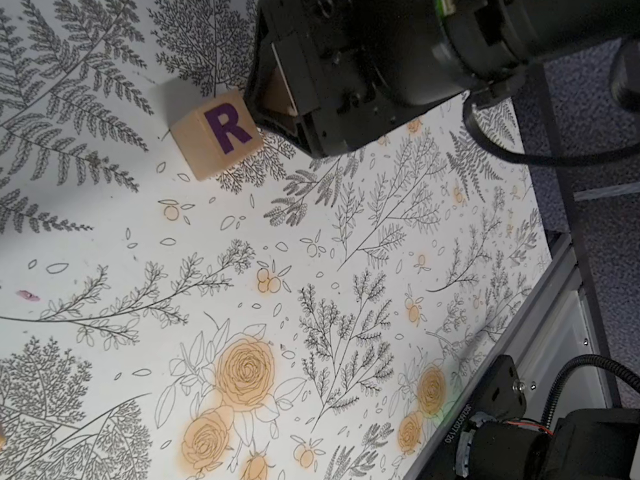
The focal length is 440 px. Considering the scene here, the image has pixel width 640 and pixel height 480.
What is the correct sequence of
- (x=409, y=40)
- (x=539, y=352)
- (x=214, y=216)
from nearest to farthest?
(x=409, y=40) → (x=214, y=216) → (x=539, y=352)

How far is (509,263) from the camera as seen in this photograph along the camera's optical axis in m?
0.46

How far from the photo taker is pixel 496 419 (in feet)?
1.32

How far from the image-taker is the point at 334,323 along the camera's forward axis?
0.30m

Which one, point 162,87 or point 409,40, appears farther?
point 162,87

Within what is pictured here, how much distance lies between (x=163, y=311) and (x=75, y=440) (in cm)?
6.7

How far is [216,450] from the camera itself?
0.23 m

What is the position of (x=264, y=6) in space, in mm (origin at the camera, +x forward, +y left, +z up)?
(180, 21, 83)

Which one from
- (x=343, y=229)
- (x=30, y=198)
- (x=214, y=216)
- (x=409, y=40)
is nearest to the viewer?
(x=409, y=40)

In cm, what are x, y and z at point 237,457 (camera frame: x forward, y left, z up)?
(23.8, 4.8, -11.8)

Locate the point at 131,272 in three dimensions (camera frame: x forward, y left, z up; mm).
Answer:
(213, 92, -16)

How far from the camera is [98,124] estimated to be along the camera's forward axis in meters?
0.21

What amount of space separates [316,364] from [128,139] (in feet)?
0.54

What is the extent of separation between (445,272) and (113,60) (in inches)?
11.28

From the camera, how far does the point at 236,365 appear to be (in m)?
0.24

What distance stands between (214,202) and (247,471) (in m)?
0.15

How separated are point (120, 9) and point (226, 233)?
112 mm

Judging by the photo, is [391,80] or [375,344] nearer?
[391,80]

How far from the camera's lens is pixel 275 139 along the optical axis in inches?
10.90

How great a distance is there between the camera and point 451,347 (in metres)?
0.38

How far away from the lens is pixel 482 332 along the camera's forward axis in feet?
1.36

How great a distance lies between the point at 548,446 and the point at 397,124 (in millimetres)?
277

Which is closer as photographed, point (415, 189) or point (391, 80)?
point (391, 80)
